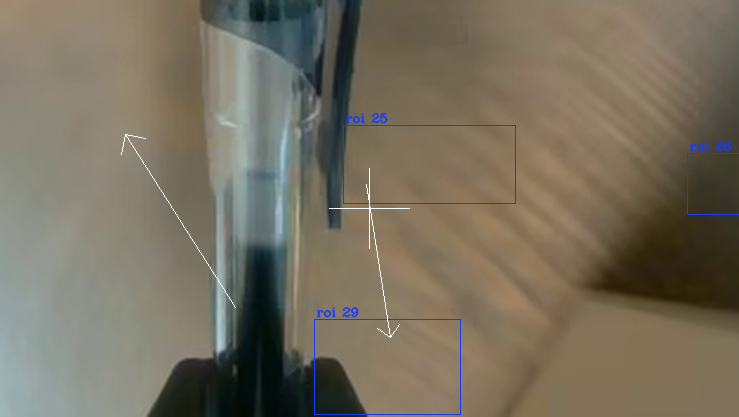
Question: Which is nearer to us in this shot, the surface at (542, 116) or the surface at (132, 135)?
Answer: The nearer one is the surface at (132, 135).

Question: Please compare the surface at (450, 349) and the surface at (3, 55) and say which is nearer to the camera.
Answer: The nearer one is the surface at (3, 55).

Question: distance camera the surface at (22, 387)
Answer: Close to 224 millimetres.

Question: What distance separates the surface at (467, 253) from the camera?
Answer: Maybe 283 millimetres.

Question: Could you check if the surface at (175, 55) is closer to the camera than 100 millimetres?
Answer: No

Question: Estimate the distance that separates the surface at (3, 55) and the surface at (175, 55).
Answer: About 53 millimetres, straight-line.

